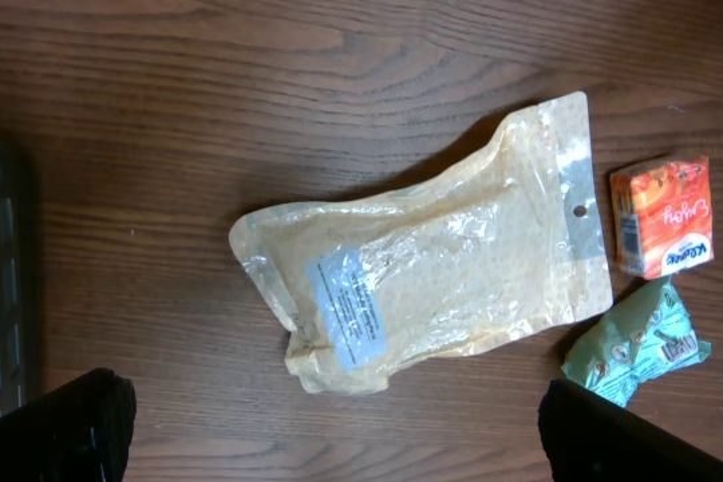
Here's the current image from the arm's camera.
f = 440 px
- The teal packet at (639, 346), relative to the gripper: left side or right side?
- Right, judging by the image.
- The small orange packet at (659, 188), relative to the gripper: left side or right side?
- Right, judging by the image.
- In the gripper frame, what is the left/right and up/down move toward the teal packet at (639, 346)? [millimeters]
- Shift 211 mm to the right and 122 mm down.
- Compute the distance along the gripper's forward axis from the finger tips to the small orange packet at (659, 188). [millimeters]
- Estimated 195 mm.
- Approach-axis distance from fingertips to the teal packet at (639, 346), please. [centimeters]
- That'd be 16.3 cm.
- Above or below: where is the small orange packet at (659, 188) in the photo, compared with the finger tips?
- In the photo, the small orange packet at (659, 188) is above the finger tips.
